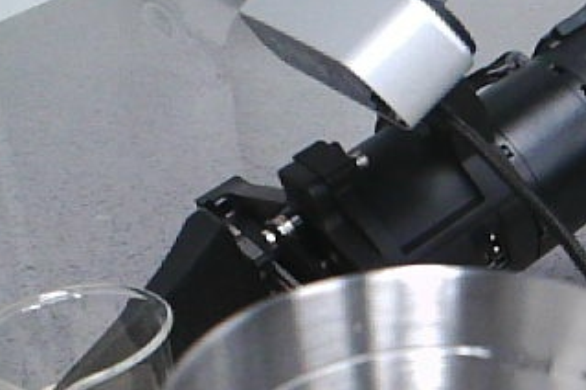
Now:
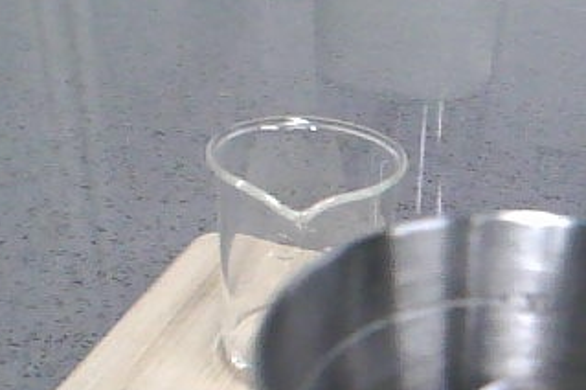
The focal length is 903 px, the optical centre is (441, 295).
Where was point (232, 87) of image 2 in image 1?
[111, 208]
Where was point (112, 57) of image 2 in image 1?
out of view
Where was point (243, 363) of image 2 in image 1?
out of view
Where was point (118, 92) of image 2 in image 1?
out of view
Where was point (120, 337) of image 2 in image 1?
out of view
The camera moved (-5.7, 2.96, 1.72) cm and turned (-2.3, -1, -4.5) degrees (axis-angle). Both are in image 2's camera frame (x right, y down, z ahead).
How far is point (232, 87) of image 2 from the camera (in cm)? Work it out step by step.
Match in image 1: (111, 208)
Lens distortion: small
With the camera's turn undone = (111, 208) rotated by (2.3, 1, 4.5) degrees = (136, 147)
Shift in x = 136 - 232 = -96 px
Pixels from centre = 136 - 441 = -305 px
Depth = (focal length × move right - pixels from centre × move ahead) / shift = (903 × (-5.7) - (-305) × 1.72) / (-96) = (-5147.1 - (-524.6)) / (-96) = -4622.5 / (-96) = 48.2 cm
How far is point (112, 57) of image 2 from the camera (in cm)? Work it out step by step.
Match in image 1: out of view, so can't triangulate
Depth by eye ≈ 50.9 cm
